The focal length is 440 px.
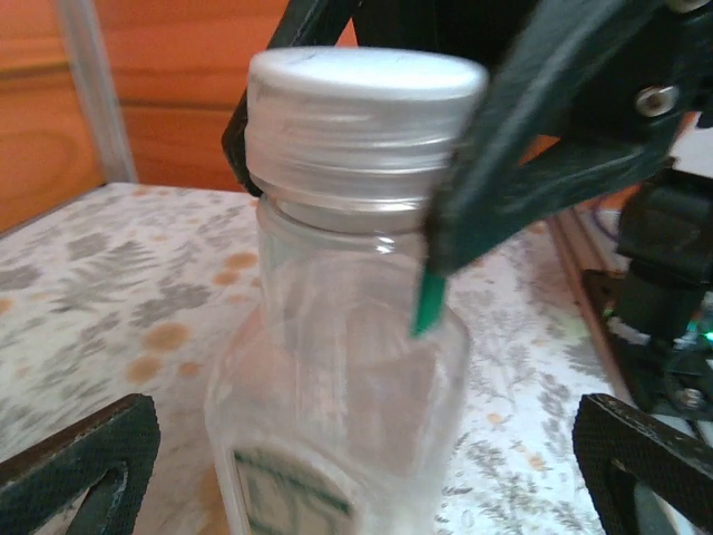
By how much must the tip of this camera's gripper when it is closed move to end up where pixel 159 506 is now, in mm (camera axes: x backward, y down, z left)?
(-165, 112, 121)

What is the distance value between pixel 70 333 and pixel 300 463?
1.331 ft

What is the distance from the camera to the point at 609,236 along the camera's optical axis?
0.583 meters

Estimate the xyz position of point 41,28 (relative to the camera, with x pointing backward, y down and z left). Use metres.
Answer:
(-0.621, -0.344, 0.455)

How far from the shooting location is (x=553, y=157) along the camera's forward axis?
9.2 centimetres

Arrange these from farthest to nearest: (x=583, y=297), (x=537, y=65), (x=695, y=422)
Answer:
(x=583, y=297) → (x=695, y=422) → (x=537, y=65)

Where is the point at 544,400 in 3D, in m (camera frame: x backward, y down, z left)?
(-0.337, 0.105, -0.146)

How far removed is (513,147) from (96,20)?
0.820m

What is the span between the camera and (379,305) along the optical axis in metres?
0.075

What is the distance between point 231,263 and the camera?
511 millimetres

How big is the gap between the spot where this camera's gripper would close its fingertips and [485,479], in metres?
0.227

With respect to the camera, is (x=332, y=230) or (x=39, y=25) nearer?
(x=332, y=230)

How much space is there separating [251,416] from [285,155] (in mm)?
51

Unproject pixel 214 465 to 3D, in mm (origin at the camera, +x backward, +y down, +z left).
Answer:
(-286, 131, 94)

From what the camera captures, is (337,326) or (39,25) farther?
(39,25)

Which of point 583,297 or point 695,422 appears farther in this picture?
point 583,297

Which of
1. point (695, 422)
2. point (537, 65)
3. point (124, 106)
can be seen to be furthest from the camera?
point (124, 106)

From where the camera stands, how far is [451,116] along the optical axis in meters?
0.062

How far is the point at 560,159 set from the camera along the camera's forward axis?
0.092 metres

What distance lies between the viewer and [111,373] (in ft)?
1.162

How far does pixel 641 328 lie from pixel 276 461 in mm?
386

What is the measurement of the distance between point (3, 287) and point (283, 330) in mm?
527

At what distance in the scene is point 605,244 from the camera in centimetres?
56.4

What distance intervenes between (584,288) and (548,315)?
0.074m

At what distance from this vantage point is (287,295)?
0.256 ft

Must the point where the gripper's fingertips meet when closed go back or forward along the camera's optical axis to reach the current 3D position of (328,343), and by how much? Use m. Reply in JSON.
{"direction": "back", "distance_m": 0.017}

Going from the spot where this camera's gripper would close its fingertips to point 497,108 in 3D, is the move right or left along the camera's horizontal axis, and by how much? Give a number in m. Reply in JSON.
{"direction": "right", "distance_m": 0.018}
